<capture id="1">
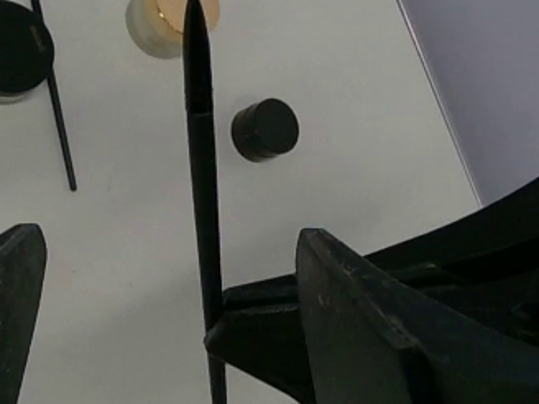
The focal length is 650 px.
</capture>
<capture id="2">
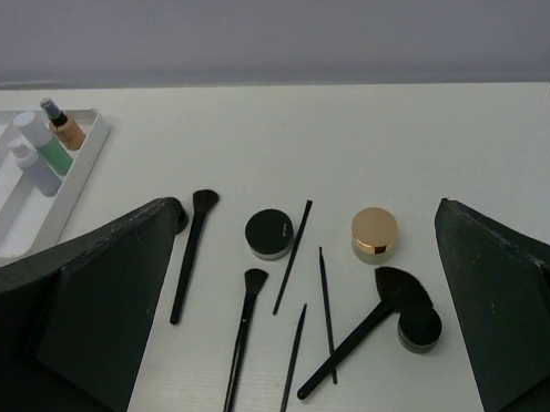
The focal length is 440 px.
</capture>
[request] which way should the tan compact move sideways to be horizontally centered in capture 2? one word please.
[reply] Left.
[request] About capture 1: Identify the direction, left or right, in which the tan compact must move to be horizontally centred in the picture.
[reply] Right.
